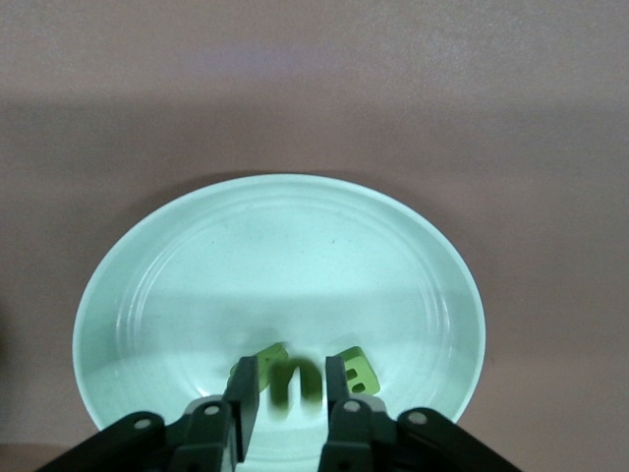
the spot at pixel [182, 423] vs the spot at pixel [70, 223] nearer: the spot at pixel [182, 423]
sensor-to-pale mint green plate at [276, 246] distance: 18.7 cm
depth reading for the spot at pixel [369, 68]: 16.7 cm
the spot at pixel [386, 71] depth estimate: 16.8 cm
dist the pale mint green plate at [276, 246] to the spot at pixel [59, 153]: 10.6 cm
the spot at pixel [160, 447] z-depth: 10.6 cm
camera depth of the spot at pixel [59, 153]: 17.0 cm
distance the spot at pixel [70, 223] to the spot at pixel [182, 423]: 11.9 cm
